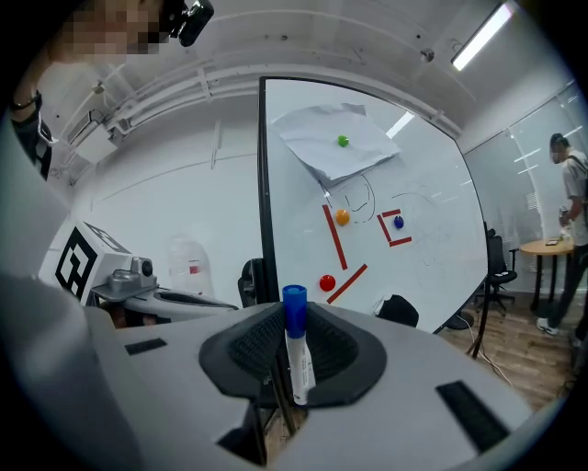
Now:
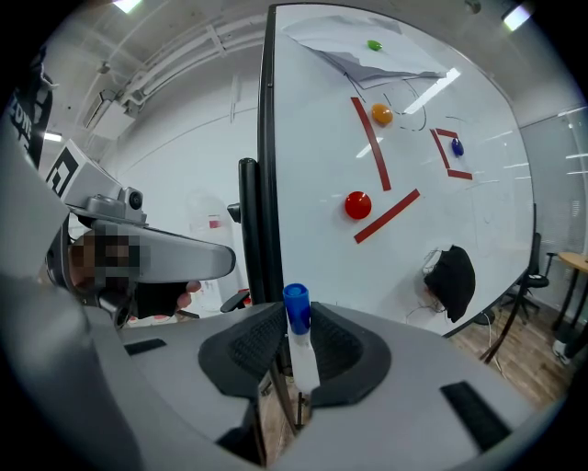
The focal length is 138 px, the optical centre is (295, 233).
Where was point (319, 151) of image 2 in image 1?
[302, 250]
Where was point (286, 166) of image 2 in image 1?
[282, 261]
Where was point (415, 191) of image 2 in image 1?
[364, 265]
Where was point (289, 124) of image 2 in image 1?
[283, 231]
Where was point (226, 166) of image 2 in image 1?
[209, 213]
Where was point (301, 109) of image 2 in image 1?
[290, 219]
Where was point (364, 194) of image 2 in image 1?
[330, 276]
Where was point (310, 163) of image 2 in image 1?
[297, 259]
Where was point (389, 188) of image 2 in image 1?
[346, 267]
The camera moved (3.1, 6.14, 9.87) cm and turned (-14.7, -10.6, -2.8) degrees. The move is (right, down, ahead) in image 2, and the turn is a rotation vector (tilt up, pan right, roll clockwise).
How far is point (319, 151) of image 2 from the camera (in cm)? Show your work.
In image 1: (302, 250)
Lens distortion: too large to triangulate
Depth ≈ 13.9 cm
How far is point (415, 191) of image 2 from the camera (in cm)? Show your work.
In image 1: (364, 265)
Lens distortion: too large to triangulate
Depth ≈ 13.8 cm
